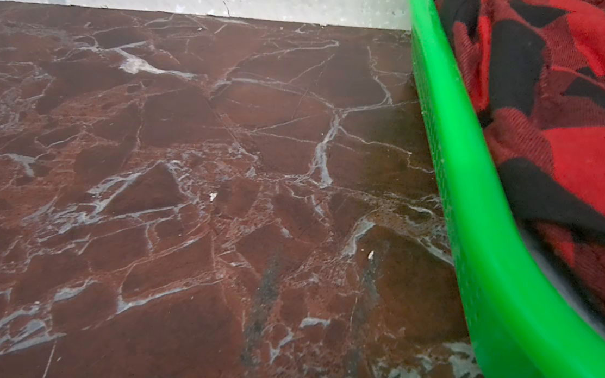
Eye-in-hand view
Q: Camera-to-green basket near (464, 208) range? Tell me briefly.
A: Somewhere near 3.7 in.
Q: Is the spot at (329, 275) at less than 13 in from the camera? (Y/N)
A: Y
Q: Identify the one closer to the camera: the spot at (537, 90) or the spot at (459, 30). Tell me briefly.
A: the spot at (537, 90)
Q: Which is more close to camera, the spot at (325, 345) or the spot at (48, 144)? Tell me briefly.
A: The spot at (325, 345) is the nearer one.
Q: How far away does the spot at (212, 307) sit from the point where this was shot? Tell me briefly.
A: Maybe 7.3 in.
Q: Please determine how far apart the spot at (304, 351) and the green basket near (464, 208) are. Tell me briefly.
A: Roughly 4.3 in in a straight line.
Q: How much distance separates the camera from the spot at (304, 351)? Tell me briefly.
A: 6.7 in from the camera.
